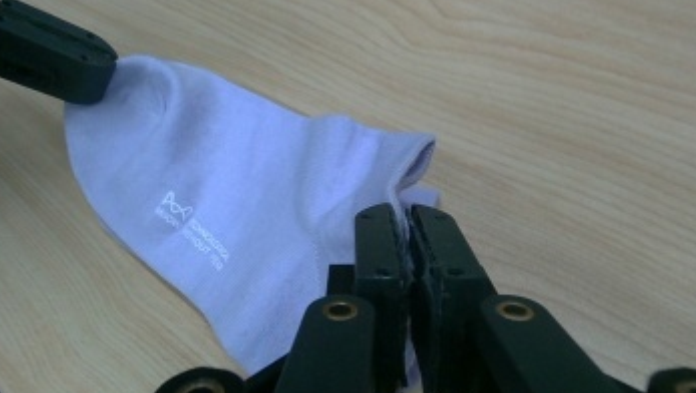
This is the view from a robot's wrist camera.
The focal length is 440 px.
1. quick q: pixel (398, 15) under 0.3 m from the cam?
Yes
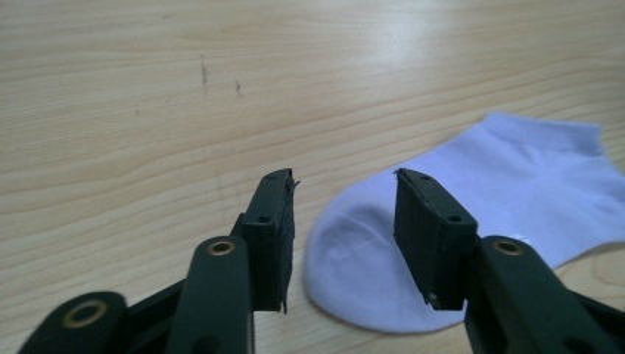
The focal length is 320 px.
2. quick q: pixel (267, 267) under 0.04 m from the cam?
No
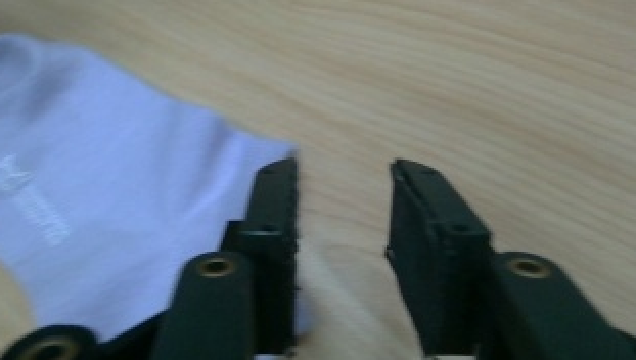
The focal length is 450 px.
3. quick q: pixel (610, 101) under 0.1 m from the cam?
No
